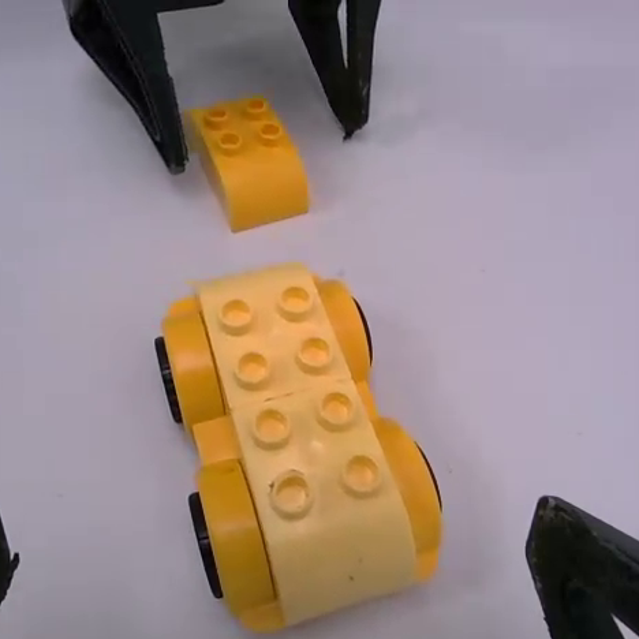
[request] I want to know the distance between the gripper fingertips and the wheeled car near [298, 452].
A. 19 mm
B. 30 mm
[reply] B
